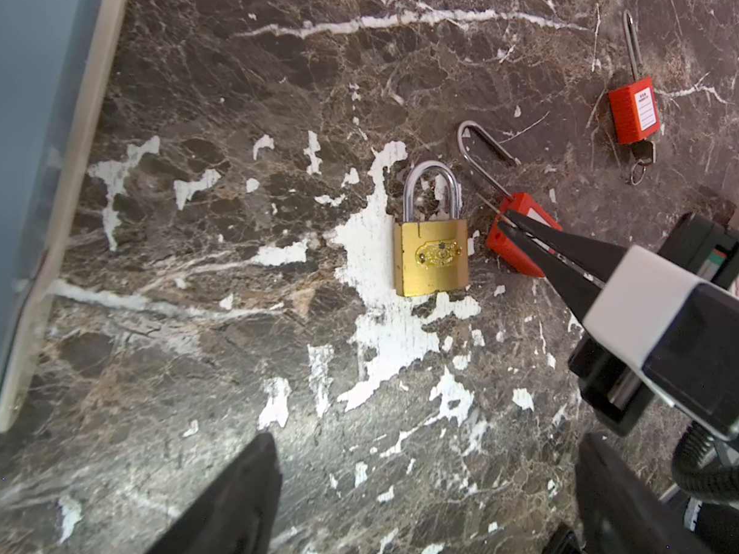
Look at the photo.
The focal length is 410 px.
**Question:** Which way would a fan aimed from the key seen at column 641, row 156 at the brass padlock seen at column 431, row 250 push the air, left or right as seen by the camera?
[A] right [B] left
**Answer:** B

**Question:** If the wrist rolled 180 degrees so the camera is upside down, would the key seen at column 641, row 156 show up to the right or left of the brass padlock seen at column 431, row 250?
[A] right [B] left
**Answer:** B

